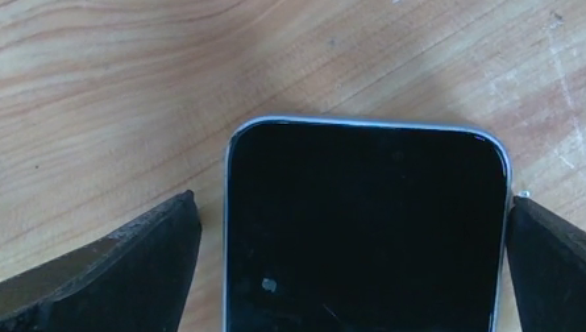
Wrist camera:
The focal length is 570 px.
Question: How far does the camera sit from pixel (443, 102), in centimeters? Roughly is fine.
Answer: 14 cm

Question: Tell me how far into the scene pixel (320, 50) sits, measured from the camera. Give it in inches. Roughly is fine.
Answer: 6 in

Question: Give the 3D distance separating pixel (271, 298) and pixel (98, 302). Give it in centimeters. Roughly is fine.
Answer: 6 cm

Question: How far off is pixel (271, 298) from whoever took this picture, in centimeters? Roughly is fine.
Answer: 15 cm

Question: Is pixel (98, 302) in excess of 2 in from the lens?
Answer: yep

